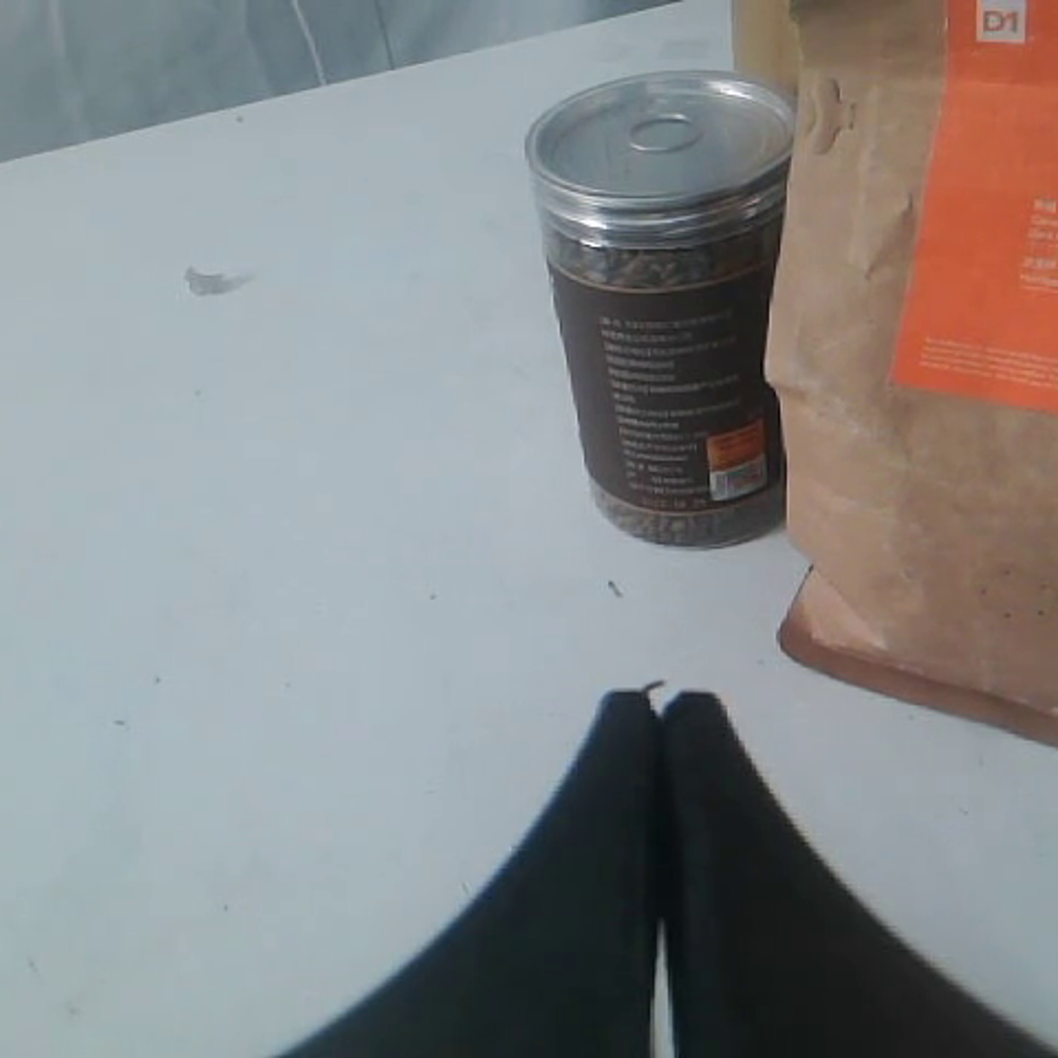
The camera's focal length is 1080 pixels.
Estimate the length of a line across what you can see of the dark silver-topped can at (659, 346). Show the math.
Physical size ≈ 13.4 cm
Endpoints: (659, 73), (659, 543)
Size in pixels = 543 - 73 = 470 px
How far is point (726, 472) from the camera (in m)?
0.309
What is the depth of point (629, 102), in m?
0.302
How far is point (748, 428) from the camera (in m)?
0.300
